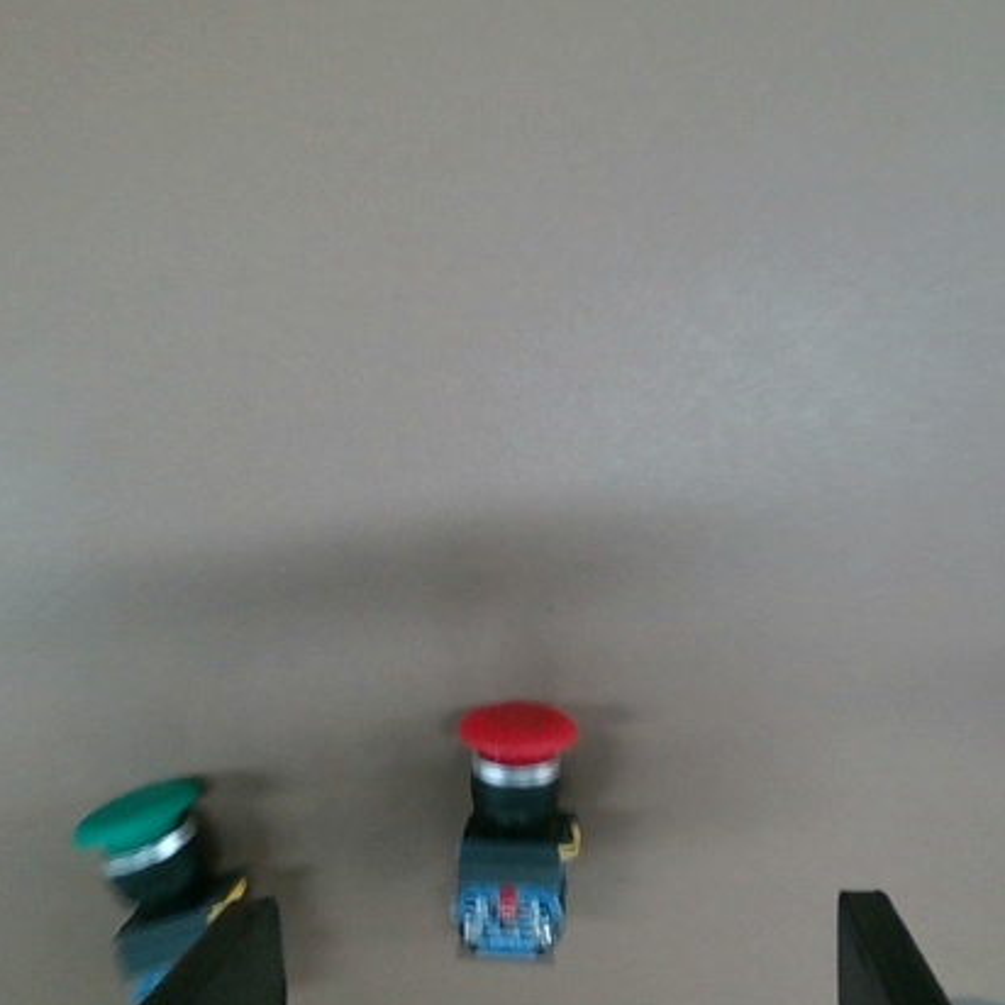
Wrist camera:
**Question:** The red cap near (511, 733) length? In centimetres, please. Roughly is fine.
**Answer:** I make the red cap near (511, 733) about 4 centimeters.

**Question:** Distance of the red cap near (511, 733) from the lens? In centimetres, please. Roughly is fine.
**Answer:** 31 centimeters, roughly.

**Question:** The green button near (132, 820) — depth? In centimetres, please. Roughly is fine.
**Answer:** I'd say 30 centimeters.

